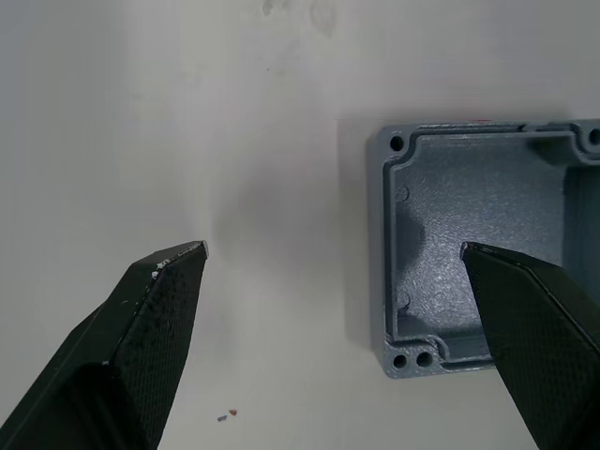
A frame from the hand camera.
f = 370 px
The point at [326, 179] appears at a camera distance of 11 cm.
In the real scene, the point at [221, 74] and the point at [326, 179] are separated by 4 cm, point to point.
The point at [221, 74] has a depth from the camera of 11 cm.
The point at [457, 288] sits 12 cm from the camera.
Comparing the point at [174, 320] with the point at [461, 203], the nearer to the camera is the point at [174, 320].
In camera coordinates, the point at [400, 217] has a depth of 12 cm.
The 3D distance between the point at [174, 320] and the point at [461, 203] comes to 9 cm.
The direct distance between the point at [400, 217] and the point at [457, 288] works out to 3 cm.
